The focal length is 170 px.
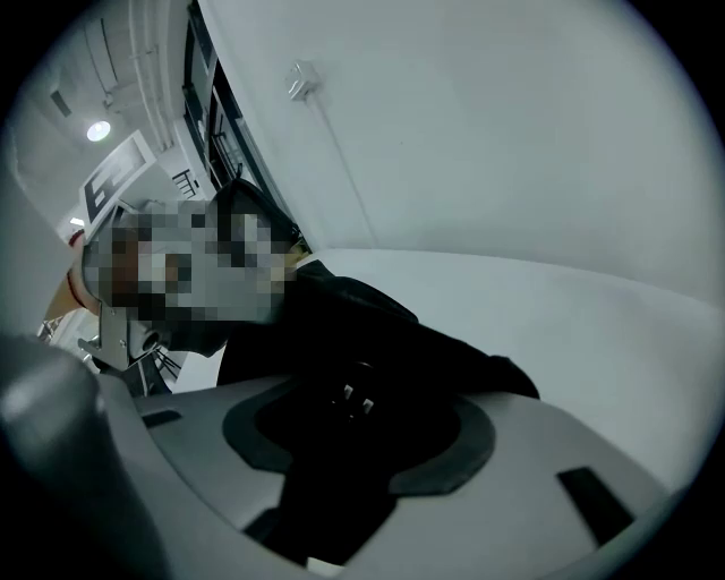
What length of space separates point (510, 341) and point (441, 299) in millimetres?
91

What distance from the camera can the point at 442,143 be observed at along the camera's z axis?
22.7 centimetres

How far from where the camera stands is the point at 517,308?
0.446 feet

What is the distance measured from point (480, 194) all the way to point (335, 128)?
0.362 meters

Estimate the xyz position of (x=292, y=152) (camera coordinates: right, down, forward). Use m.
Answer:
(-0.225, -0.446, 0.462)

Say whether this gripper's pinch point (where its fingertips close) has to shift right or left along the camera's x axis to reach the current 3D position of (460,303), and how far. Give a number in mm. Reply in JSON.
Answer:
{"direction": "right", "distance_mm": 120}

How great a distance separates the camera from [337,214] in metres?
0.532

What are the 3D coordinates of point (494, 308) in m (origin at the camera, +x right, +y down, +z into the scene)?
(0.138, 0.023, 0.150)

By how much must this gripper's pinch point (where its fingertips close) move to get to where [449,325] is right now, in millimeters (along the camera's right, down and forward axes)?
(97, -13, 54)

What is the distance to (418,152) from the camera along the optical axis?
0.265 metres

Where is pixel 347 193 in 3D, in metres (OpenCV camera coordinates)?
(-0.037, -0.264, 0.448)

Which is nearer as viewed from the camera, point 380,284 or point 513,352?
point 513,352

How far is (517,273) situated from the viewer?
0.171 meters

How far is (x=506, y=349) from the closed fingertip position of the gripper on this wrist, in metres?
0.129

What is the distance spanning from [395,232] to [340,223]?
214 millimetres

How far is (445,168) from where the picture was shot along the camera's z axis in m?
0.252

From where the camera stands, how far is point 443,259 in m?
0.268

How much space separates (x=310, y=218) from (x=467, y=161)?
55.5 cm

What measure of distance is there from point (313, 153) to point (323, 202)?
0.518 feet

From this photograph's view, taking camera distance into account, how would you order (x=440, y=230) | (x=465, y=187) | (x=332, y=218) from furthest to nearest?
(x=332, y=218), (x=440, y=230), (x=465, y=187)

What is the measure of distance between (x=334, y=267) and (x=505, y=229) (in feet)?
1.237

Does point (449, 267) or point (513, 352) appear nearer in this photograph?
point (513, 352)

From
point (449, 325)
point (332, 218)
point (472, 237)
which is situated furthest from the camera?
point (332, 218)

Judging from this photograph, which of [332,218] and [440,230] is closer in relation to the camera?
[440,230]

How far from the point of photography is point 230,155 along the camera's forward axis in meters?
1.548

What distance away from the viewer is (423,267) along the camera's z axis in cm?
27.3
